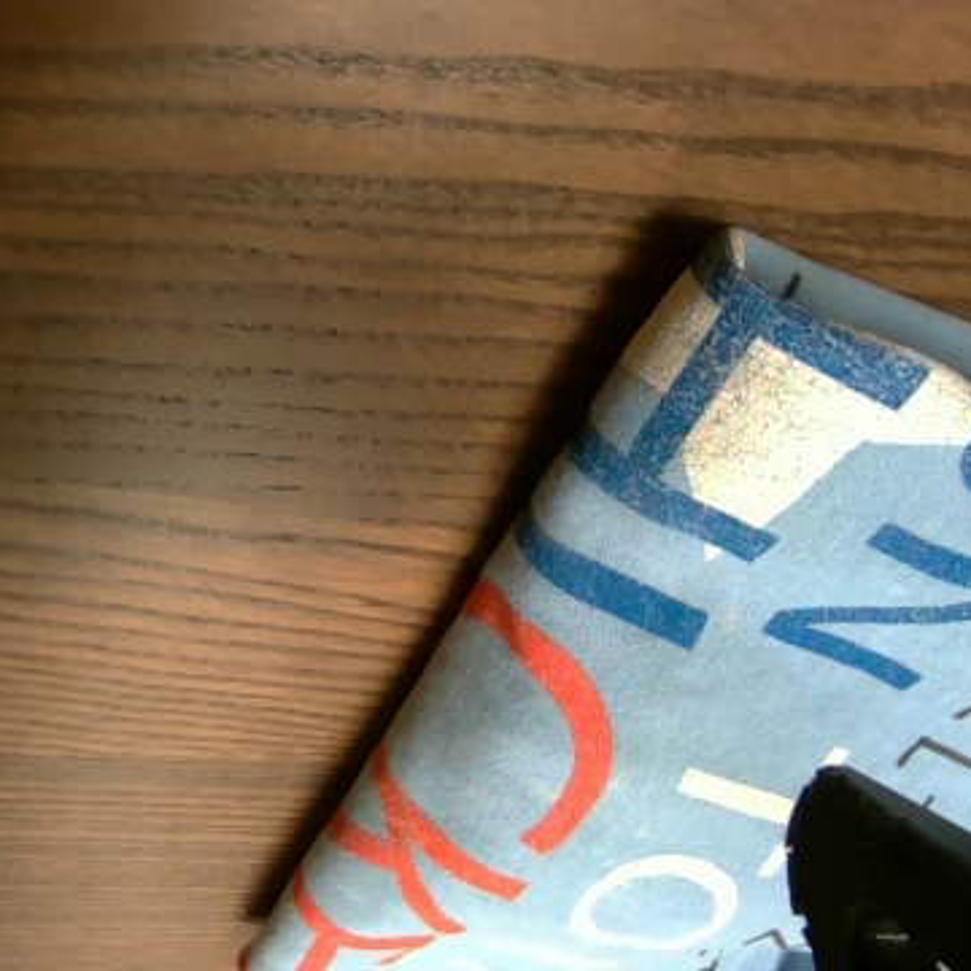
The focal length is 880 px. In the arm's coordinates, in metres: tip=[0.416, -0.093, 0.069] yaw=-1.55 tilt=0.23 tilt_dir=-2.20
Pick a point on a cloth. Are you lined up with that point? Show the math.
Cloth: pixel (869, 556)
Going straight down, the gripper lands at: (301, 441)
Error right in the picture ≈ 0.091 m
Error up in the picture ≈ -0.009 m
Picture right, in the arm's axes = (cos(yaw), sin(yaw)) = (cos(-1.55), sin(-1.55)) = (0.021, -1.000)
Picture up, in the arm's axes = (-sin(yaw), cos(yaw)) = (1.000, 0.021)
Move = error right × picture right + error up × picture up = 0.091 × (0.021, -1.000) + (-0.009) × (1.000, 0.021) = (-0.007, -0.091) m
Goal = tip + move = (0.416, -0.093) + (-0.007, -0.091) = (0.409, -0.184) m
Distance to move = √((-0.007)² + (-0.091)²) = 0.091 m
Lined up (within 0.02 m)? 0.091 ≥ 0.02, so no
